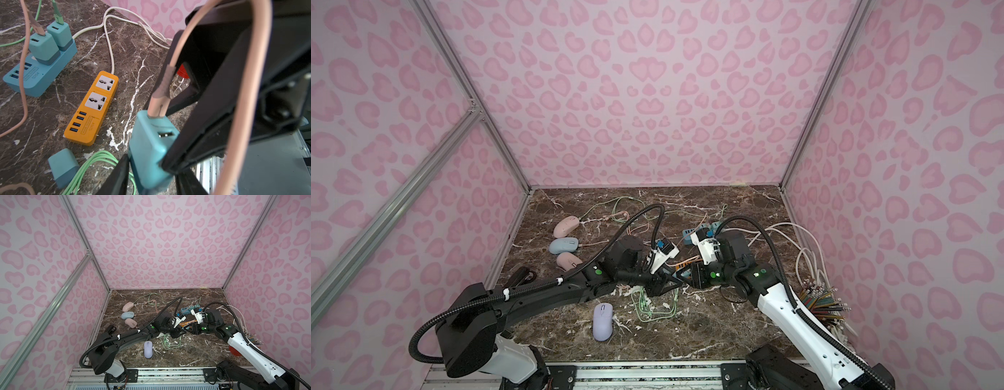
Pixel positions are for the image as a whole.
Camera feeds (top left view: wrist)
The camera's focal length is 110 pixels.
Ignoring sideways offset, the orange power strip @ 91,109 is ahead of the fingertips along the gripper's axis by 12.8 cm.
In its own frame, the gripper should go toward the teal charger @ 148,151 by 0.3 cm to the left and 2.9 cm up.
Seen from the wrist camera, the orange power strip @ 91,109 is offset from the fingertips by 12.6 cm to the left.
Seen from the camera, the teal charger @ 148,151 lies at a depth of 6.8 cm.
